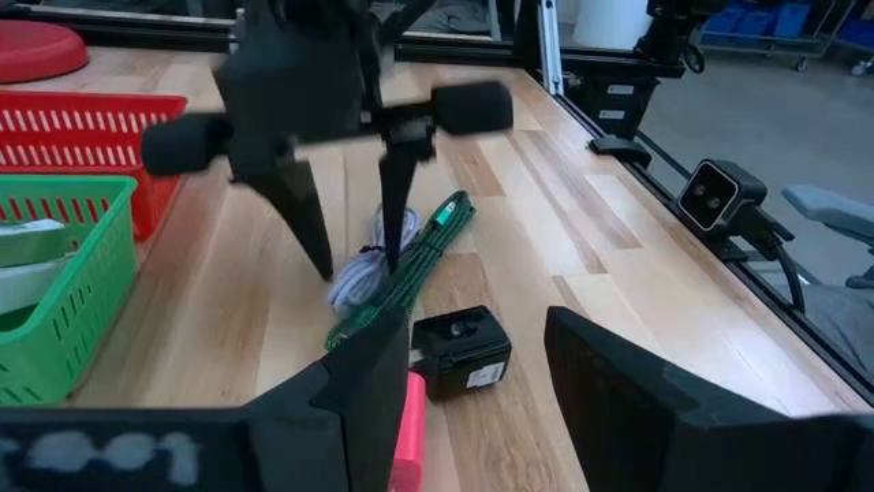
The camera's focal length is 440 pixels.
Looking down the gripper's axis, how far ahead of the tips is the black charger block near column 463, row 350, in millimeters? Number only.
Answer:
79
